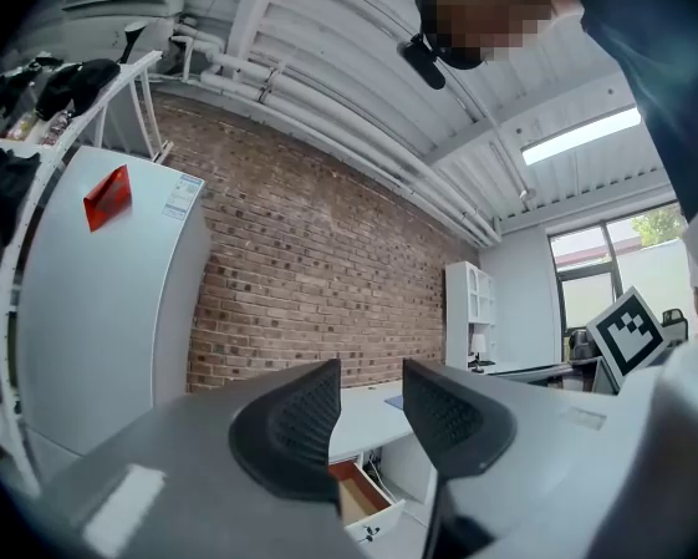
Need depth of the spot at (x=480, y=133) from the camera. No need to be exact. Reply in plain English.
Relative to the camera, the spot at (x=480, y=133) sits at a depth of 105 centimetres.
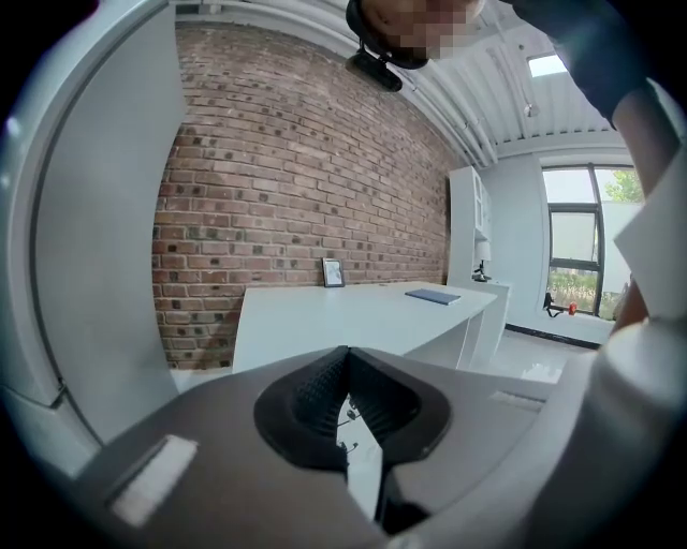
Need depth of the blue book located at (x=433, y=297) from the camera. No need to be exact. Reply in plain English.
Relative to the camera, the blue book located at (x=433, y=297) sits at a depth of 62 centimetres.
